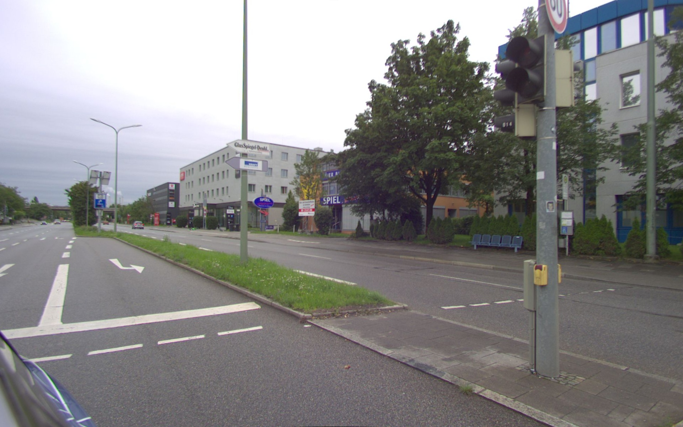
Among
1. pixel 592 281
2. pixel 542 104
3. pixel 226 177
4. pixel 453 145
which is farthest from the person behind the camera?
pixel 226 177

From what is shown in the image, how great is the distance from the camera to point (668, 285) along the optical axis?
9.58m

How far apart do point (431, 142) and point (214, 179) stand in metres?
61.7

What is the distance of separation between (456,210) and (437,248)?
26118mm

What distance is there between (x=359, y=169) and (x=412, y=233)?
541cm

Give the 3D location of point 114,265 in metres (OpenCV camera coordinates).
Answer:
(-7.60, 1.76, 12.14)

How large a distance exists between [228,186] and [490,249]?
56063 mm

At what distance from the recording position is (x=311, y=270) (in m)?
11.6

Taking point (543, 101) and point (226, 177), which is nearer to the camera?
point (543, 101)

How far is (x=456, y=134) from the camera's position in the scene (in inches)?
832

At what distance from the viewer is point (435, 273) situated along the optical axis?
11.6 metres

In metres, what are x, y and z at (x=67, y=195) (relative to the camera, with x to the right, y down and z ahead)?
(-46.56, -2.88, 61.57)

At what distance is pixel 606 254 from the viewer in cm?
1470

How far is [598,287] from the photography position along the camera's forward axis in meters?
9.30

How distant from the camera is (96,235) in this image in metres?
33.2

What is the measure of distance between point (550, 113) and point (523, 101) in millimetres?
284

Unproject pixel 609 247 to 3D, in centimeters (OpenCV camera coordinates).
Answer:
(1119, 140, 1455)

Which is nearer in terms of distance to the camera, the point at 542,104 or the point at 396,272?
the point at 542,104

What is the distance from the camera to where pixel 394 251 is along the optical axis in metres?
20.1

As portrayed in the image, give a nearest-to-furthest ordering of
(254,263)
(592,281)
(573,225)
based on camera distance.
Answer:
(254,263)
(592,281)
(573,225)

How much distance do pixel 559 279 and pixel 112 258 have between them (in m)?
16.5

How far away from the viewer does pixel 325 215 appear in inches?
1298

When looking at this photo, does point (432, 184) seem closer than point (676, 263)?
No
